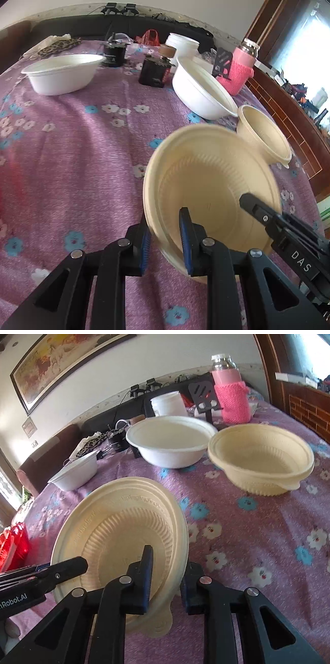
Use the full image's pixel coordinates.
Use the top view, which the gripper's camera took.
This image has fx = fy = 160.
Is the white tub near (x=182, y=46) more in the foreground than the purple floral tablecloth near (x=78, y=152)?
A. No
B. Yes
A.

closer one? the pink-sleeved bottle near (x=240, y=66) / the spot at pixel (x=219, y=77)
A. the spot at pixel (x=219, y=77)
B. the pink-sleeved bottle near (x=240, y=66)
B.

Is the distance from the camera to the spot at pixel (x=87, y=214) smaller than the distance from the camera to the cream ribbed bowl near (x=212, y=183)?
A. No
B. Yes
B.

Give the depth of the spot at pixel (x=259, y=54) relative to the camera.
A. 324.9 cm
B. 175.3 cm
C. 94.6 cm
C.

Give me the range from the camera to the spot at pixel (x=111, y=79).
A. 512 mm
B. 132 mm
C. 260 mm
C.

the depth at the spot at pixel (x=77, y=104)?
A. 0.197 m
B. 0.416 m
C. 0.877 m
A.

